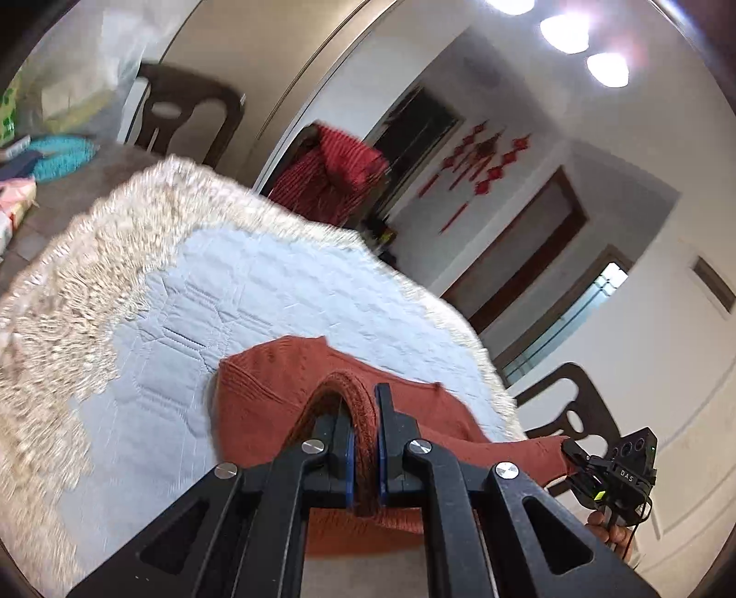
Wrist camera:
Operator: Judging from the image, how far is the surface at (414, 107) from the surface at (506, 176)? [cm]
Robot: 140.9
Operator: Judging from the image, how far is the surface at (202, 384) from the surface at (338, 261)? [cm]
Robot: 33.3
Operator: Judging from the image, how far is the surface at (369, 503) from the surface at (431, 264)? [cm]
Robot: 263.0
